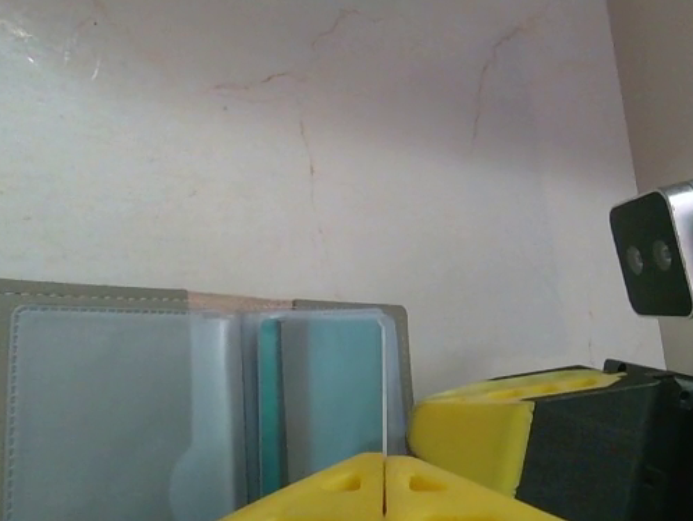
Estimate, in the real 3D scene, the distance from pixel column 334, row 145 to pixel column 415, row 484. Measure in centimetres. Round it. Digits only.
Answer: 16
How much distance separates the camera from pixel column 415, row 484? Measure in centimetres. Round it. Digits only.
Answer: 8
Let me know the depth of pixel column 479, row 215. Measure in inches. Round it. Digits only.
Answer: 11
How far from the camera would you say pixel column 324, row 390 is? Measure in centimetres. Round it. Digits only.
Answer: 18
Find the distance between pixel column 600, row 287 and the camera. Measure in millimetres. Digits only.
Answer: 405
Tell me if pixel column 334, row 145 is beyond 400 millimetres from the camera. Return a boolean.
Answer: False
